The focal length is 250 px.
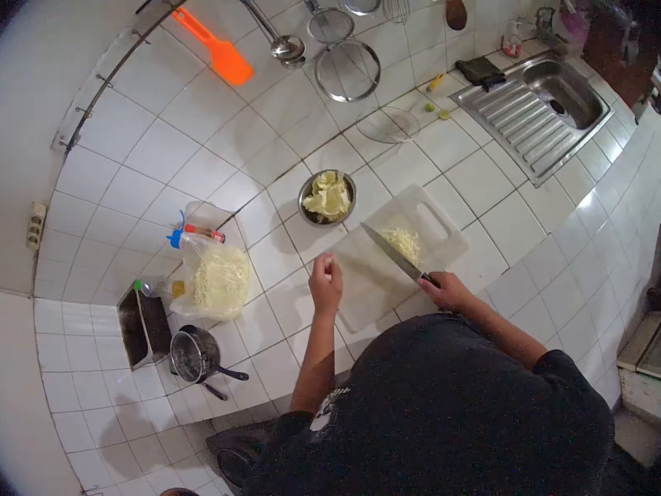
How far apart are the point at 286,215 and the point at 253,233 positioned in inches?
5.40

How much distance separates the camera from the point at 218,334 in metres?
0.789

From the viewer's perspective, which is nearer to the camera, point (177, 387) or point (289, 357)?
point (289, 357)

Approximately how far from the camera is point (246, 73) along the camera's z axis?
0.441 m

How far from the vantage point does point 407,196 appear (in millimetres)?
652

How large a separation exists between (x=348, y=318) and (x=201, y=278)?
482mm

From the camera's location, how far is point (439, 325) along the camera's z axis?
416 millimetres

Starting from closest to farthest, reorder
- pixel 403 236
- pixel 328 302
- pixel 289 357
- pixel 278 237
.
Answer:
pixel 328 302 → pixel 403 236 → pixel 289 357 → pixel 278 237

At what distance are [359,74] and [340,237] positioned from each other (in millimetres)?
452

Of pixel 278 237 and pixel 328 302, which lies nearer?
pixel 328 302

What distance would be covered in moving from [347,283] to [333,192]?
241 millimetres

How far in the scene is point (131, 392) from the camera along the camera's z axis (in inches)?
29.15

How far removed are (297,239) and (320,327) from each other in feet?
0.958

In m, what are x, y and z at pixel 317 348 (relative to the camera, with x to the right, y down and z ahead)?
(-0.028, 0.216, 0.515)

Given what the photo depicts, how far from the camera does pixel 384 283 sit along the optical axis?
2.038 feet

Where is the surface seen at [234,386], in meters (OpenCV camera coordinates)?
(-0.325, 0.468, 0.723)

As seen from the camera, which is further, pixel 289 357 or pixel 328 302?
pixel 289 357

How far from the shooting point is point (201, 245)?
653 millimetres

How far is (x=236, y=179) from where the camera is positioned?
28.66 inches

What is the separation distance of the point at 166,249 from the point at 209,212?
203 millimetres

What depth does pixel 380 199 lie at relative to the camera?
0.675 m

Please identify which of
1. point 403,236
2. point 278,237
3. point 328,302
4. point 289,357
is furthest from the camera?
point 278,237

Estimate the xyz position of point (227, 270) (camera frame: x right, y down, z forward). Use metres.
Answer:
(-0.305, 0.067, 0.705)
